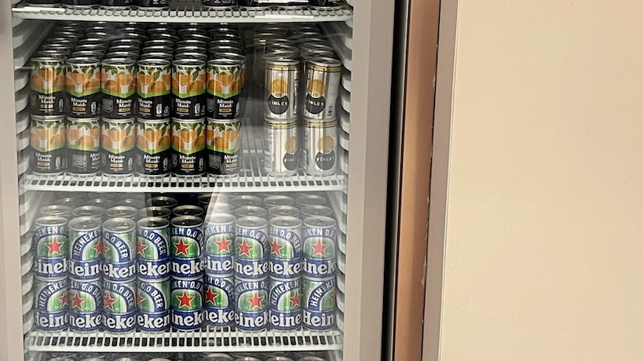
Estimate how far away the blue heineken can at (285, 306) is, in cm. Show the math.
Edges: (284, 277), (286, 329)
True size ~ 10.0 cm
Size in pixels = sqrt((286 - 284)**2 + (329 - 277)**2) = 52 px
Focal length ~ 1100 px
Distance from the camera = focal length * true size / size in pixels = 1100 * 10.0 / 52 = 211.5 cm
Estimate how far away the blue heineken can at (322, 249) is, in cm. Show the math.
Edges: (319, 214), (319, 277)
True size ~ 12.0 cm
Size in pixels = 277 - 214 = 63 px
Distance from the camera = focal length * true size / size in pixels = 1100 * 12.0 / 63 = 209.5 cm
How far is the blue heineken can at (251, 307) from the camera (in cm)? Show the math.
Edges: (251, 277), (251, 330)
True size ~ 10.1 cm
Size in pixels = 330 - 277 = 53 px
Distance from the camera = focal length * true size / size in pixels = 1100 * 10.1 / 53 = 209.6 cm
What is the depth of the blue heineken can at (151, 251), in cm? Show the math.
Edges: (152, 214), (153, 279)
True size ~ 12.3 cm
Size in pixels = sqrt((153 - 152)**2 + (279 - 214)**2) = 65 px
Distance from the camera = focal length * true size / size in pixels = 1100 * 12.3 / 65 = 208.2 cm
